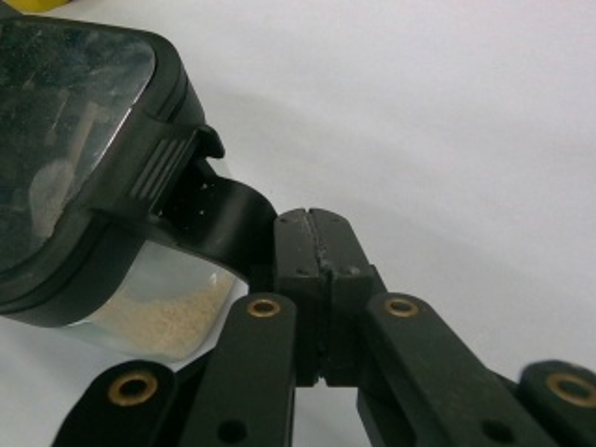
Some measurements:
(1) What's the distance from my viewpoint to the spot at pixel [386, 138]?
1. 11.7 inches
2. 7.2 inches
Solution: 2. 7.2 inches
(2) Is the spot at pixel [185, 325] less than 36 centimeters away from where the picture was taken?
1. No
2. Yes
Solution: 2. Yes
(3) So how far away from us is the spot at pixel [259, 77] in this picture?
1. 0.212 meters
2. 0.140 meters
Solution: 1. 0.212 meters
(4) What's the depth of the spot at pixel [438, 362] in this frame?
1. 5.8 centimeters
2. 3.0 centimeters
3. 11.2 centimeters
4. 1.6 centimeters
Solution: 1. 5.8 centimeters
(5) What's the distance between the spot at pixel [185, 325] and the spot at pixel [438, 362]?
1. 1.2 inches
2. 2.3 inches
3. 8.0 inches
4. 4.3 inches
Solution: 4. 4.3 inches
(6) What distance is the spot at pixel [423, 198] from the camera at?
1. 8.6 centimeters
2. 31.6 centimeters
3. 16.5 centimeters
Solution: 3. 16.5 centimeters
